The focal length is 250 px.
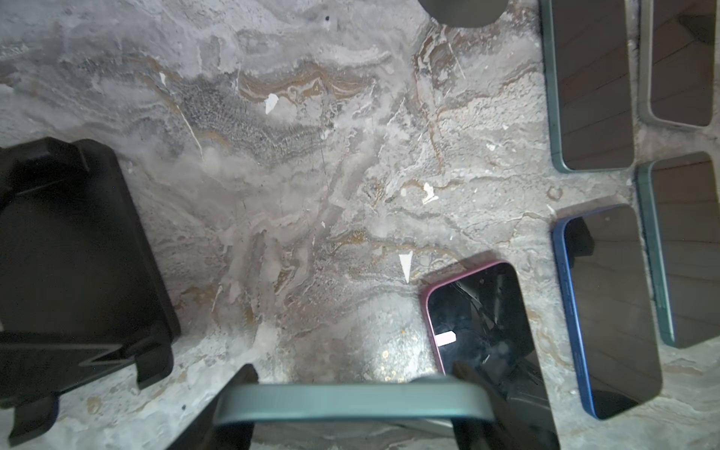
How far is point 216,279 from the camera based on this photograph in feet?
0.50

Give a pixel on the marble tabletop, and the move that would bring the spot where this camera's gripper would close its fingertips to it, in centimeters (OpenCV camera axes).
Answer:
(273, 156), offset (-5.0, -9.6, 6.6)

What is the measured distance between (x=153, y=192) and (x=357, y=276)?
0.428 feet

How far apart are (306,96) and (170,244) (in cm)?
11.8

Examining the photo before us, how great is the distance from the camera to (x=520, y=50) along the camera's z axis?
0.20 meters

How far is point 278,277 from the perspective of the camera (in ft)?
0.52

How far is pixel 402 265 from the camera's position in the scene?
17.3cm

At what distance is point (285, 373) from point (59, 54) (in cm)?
21.4

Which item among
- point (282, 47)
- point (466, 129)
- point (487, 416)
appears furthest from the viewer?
point (466, 129)

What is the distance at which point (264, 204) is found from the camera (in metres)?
0.16

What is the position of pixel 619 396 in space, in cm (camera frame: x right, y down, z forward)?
(20.5, 11.8, 19.4)

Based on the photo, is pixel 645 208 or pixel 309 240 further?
pixel 645 208

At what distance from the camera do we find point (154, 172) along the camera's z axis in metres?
0.15

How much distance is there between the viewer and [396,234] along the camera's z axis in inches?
6.80

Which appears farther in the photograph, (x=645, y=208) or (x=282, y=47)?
(x=645, y=208)

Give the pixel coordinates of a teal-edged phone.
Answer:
(351, 401)

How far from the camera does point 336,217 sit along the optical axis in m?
0.17

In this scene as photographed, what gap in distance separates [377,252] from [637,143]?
0.801 ft

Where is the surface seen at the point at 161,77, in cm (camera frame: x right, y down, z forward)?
(-11.3, -8.6, 14.9)
